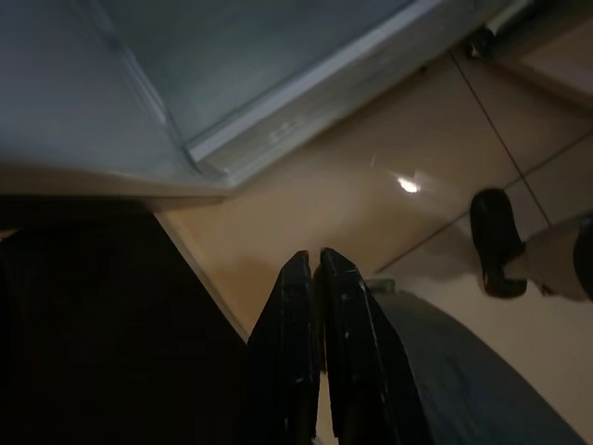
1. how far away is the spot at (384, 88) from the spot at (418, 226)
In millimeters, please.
It's about 235 mm.
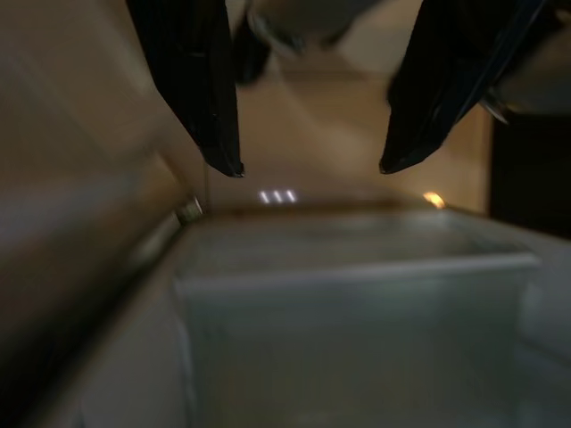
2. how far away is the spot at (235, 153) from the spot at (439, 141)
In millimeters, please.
It's about 52 mm.
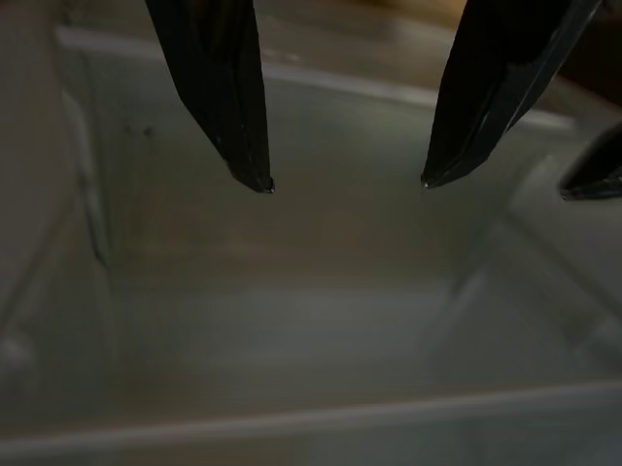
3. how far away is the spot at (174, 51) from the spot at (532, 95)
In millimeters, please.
It's about 63 mm.
